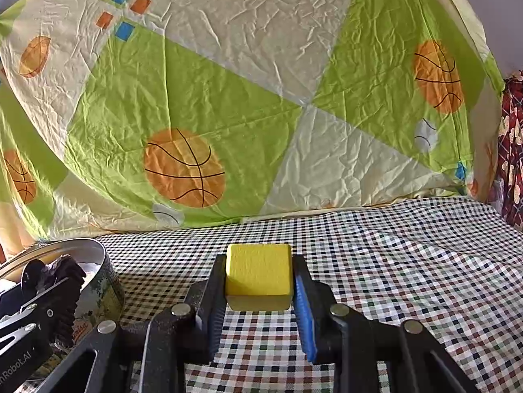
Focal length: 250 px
Moving the checkered cloth at (445, 263) horizontally to reach the yellow cube at (258, 270): right or left?
Options: left | right
left

Is the yellow cube at (258, 270) too broad to fit between fingers with a 6 cm opening?
Options: No | Yes
No

To be at the yellow cube at (258, 270), must the checkered cloth at (445, 263) go farther from the camera or closer to it?
Options: farther | closer
closer

